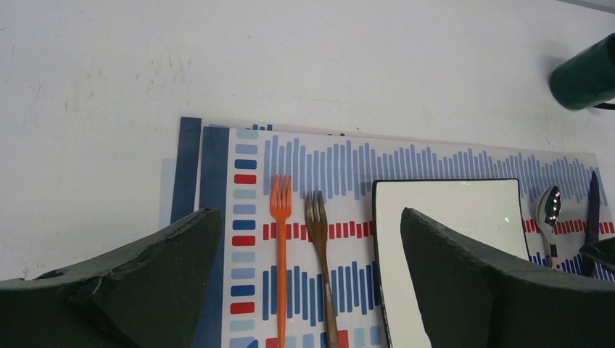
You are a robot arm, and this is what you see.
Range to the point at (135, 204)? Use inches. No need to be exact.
Around 12 inches.
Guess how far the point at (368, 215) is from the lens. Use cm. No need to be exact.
Around 37 centimeters.
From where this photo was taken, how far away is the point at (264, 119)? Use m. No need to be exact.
Around 0.36 meters.
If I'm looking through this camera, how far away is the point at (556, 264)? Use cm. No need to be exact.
Around 42 centimeters.
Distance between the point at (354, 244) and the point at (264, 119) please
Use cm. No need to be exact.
Around 18 centimeters.
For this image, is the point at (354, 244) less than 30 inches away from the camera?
Yes.
